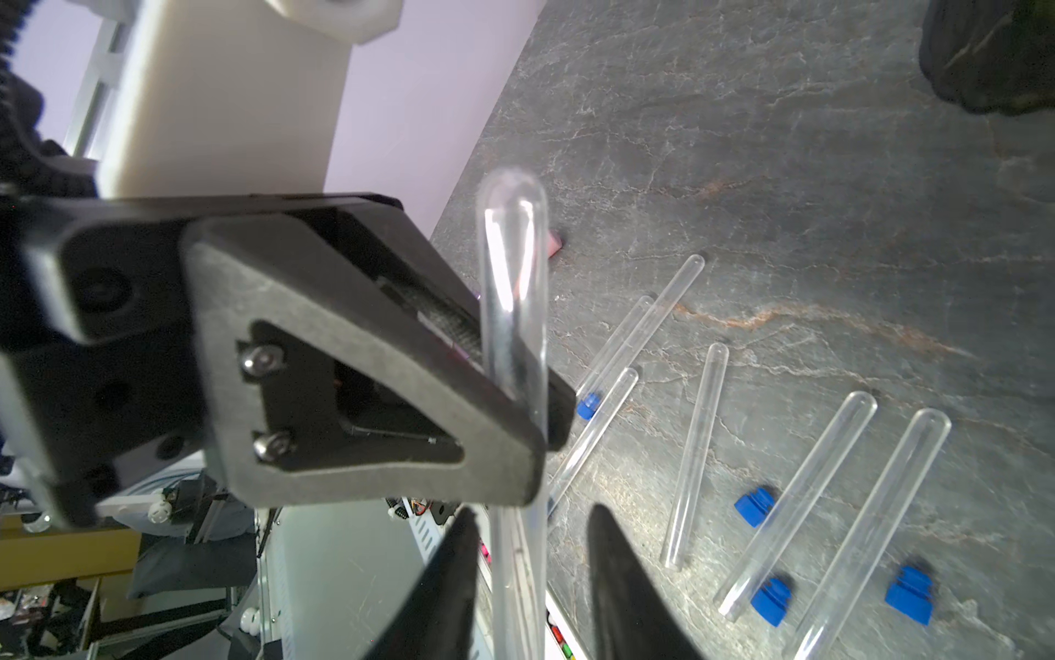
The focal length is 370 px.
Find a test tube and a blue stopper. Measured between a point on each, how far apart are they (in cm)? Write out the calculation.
Test tube: pixel (778, 528), depth ≈ 22.7 cm
Blue stopper: pixel (910, 592), depth ≈ 18.0 cm
Offset across the image ≈ 3.4 cm
Depth offset = 22.7 - 18.0 = 4.7 cm
Distance = √(offset across the image² + depth offset²) = √(3.4² + 4.7²) = 5.8 cm
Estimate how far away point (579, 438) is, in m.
0.33
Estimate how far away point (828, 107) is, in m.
0.27
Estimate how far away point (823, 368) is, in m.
0.23
